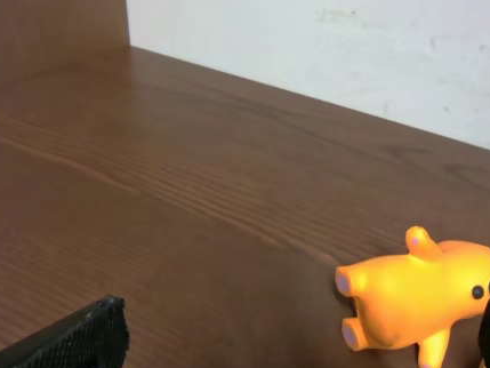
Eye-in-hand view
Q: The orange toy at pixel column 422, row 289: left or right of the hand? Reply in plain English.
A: Relative to the end effector, the orange toy at pixel column 422, row 289 falls on the right.
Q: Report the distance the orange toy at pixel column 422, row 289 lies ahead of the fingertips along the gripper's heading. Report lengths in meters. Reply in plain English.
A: Ignoring sideways offset, the orange toy at pixel column 422, row 289 is ahead of the fingertips along the gripper's pointing direction by 0.12 m.
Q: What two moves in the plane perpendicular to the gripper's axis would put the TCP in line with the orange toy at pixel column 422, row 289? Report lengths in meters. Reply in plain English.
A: To line the gripper up with the orange toy at pixel column 422, row 289 in its own frame, it should move 0.08 m to the right and 0.10 m down.
